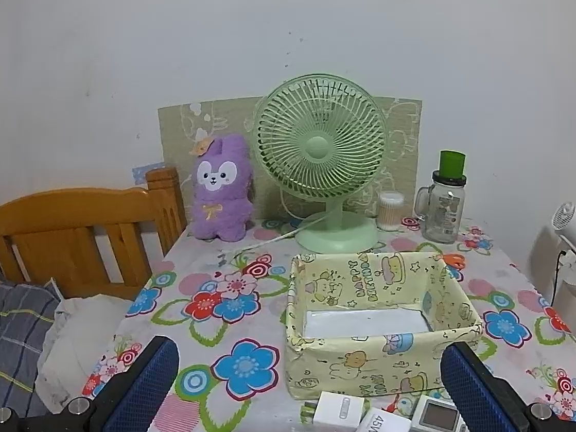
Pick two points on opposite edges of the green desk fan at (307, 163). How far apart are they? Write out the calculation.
True span ≈ 19.6 cm
Edge pixels: (261, 163), (380, 163)
Span in pixels = 380 - 261 = 119 px
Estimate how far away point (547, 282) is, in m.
0.872
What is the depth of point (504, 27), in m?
0.510
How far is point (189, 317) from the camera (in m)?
0.444
